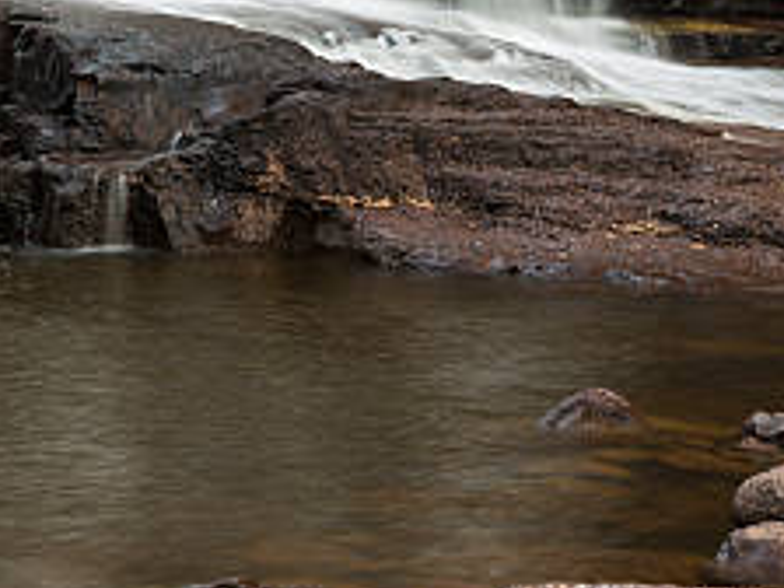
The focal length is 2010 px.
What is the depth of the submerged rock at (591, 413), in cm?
680.1
